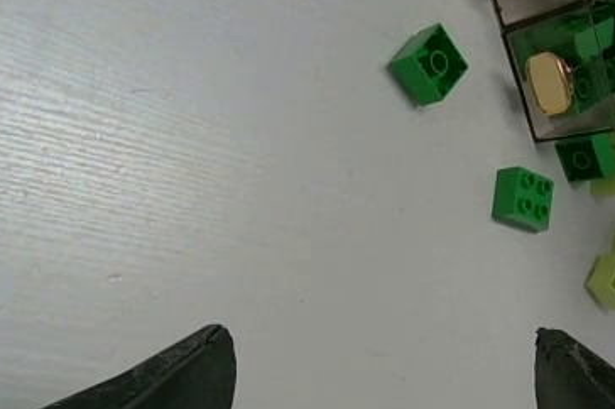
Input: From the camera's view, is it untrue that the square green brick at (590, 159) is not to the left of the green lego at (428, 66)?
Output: no
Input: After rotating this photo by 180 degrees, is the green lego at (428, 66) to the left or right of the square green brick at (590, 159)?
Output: right
